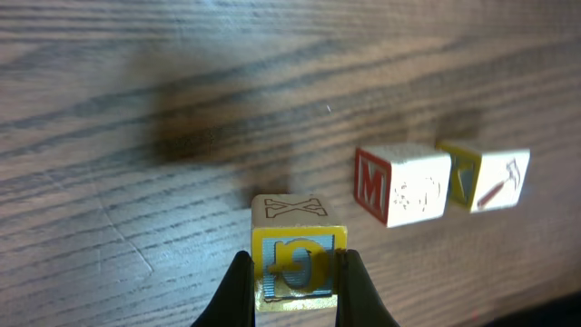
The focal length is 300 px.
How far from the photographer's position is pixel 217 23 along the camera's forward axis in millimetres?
113

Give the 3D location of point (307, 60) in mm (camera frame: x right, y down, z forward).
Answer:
(7, -45, 128)

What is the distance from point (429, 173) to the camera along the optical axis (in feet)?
0.415

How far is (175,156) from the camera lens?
124 millimetres

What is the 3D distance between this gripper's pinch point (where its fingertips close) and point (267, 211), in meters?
0.020

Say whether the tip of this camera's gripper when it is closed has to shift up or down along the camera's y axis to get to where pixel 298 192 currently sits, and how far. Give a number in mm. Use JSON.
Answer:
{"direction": "up", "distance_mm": 20}

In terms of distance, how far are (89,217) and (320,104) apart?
0.110 m

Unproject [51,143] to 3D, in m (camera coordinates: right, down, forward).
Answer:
(-0.090, -0.008, 0.109)

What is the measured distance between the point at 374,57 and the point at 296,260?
9.8 cm

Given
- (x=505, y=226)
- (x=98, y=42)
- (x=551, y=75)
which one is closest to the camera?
(x=98, y=42)

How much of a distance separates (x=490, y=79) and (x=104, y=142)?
0.190 metres

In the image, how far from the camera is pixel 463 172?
0.143m

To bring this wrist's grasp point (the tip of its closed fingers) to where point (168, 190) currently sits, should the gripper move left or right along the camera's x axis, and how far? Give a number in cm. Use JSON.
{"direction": "left", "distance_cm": 5.2}

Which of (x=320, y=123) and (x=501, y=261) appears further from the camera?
(x=501, y=261)

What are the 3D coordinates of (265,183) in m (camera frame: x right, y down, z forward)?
(-0.012, 0.009, 0.139)

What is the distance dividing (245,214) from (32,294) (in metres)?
0.094

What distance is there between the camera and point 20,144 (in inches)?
4.19

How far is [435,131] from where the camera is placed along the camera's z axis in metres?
0.159

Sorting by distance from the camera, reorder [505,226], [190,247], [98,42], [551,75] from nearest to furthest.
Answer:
[98,42] → [190,247] → [551,75] → [505,226]

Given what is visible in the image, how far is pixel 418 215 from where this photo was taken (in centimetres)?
13.2

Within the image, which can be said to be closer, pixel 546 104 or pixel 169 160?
pixel 169 160

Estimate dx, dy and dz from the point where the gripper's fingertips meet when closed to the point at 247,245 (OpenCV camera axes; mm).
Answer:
(-21, 7, 51)

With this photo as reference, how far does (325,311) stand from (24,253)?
128 millimetres

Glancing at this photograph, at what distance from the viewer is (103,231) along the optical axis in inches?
4.88

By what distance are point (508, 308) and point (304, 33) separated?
0.851 ft

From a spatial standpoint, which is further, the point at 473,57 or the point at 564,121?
the point at 564,121

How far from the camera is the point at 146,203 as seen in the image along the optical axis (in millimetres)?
126
